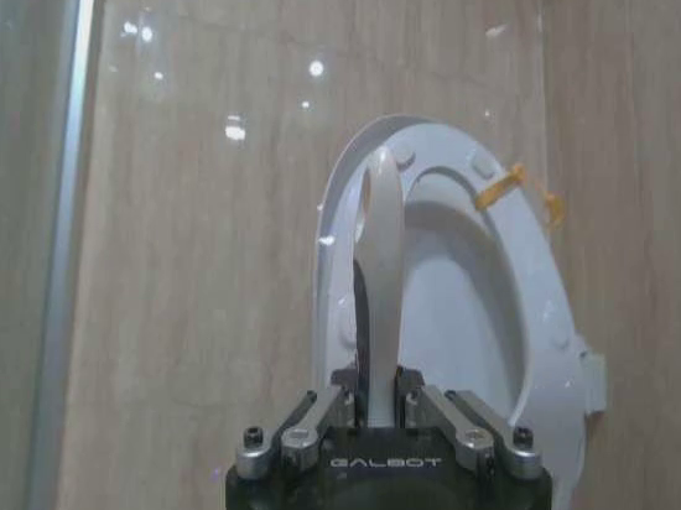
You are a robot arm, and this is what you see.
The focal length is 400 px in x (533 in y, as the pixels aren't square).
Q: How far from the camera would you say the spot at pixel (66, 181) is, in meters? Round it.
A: 0.74
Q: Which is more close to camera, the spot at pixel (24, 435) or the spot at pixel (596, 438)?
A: spot at pixel (24, 435)
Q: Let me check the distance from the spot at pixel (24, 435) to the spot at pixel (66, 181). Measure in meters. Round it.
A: 0.33
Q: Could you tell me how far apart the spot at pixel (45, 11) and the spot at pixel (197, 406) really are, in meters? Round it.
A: 0.61
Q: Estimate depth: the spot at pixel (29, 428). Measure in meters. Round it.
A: 0.69
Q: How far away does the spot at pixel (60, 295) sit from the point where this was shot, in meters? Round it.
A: 0.74
